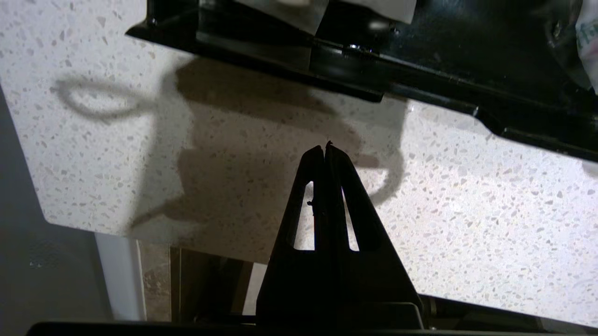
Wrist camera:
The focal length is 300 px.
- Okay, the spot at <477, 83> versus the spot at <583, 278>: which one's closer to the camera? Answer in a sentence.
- That would be the spot at <477, 83>.
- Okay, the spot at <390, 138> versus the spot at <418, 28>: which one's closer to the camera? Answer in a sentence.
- That would be the spot at <418, 28>.
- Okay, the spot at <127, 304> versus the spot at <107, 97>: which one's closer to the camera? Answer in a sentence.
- That would be the spot at <107, 97>.
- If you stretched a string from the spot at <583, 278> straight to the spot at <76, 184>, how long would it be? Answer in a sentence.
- It's about 357 mm.
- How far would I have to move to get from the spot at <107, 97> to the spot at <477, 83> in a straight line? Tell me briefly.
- Approximately 189 mm.
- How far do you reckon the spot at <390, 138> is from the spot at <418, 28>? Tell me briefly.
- About 56 mm, straight-line.
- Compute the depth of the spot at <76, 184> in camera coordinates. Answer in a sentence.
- The camera is 195 mm from the spot at <76, 184>.
